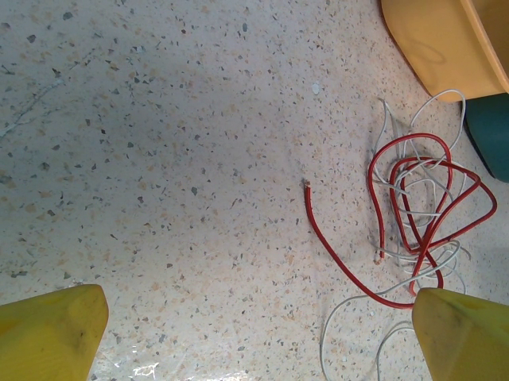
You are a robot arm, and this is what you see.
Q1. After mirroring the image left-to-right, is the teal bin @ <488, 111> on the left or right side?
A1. left

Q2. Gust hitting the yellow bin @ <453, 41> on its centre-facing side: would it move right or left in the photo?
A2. right

